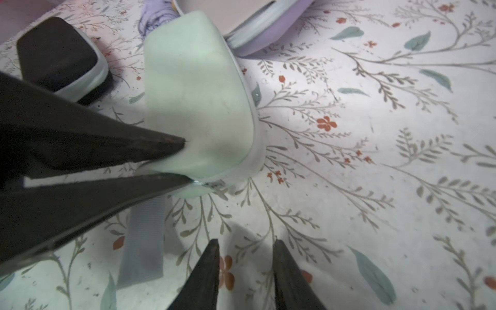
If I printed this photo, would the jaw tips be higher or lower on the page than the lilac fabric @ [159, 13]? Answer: lower
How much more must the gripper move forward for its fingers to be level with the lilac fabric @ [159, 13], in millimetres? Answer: 173 millimetres
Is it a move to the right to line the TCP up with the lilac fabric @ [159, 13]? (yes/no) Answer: no
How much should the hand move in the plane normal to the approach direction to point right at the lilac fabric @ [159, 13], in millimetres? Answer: left 98 millimetres; up 130 millimetres
